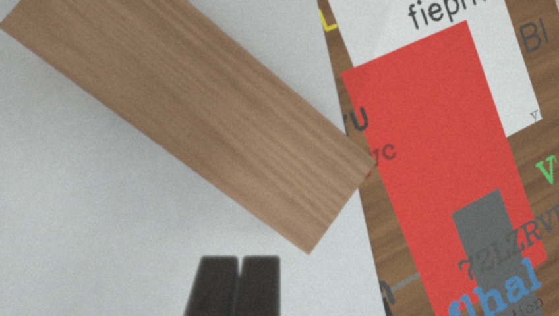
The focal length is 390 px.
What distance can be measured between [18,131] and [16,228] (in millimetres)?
38

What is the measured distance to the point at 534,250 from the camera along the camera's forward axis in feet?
0.715

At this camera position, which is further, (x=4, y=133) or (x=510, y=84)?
(x=510, y=84)

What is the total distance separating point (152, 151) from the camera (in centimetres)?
16.6

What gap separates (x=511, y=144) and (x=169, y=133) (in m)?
0.180

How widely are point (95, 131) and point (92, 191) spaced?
0.080 feet

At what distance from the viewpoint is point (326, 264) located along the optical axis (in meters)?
0.187

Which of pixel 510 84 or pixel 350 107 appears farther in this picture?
pixel 510 84

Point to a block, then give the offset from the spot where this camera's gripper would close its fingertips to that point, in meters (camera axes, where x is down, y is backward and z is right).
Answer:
[202,105], offset (-0.045, -0.038, -0.017)

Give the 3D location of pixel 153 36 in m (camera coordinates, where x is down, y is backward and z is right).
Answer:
(-0.040, -0.129, -0.042)

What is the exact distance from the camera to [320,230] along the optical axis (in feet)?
0.478

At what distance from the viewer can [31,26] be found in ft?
0.395

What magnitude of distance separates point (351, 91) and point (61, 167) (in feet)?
0.430

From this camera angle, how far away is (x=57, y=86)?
0.156 metres

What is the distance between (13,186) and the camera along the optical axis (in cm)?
15.4

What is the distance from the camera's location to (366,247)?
191 mm

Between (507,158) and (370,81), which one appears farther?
(507,158)

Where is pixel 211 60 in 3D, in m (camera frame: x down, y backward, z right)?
(-0.033, -0.134, -0.023)
